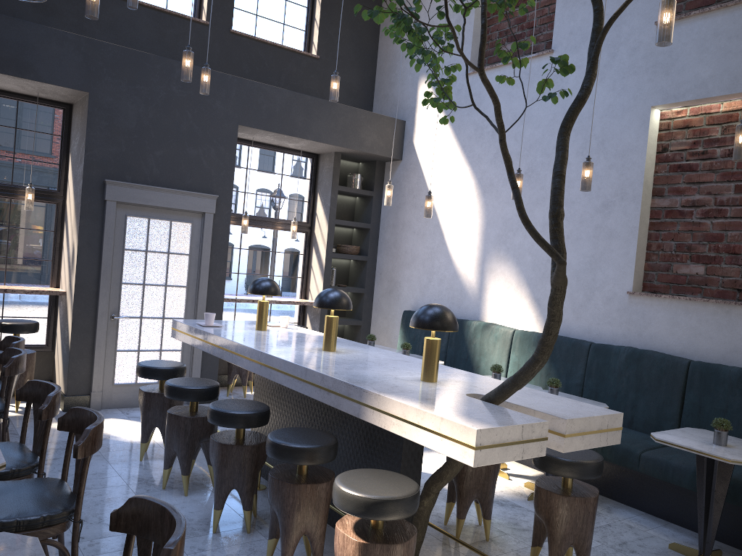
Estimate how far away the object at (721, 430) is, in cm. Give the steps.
Edge pixels: (721, 417), (721, 446)
True size: about 17.5 cm
Size in the image = 446 - 417 = 29 px
Focal length: about 640 px
Depth = focal length * true size / size in the image = 640 * 17.5 / 29 = 386.2 cm
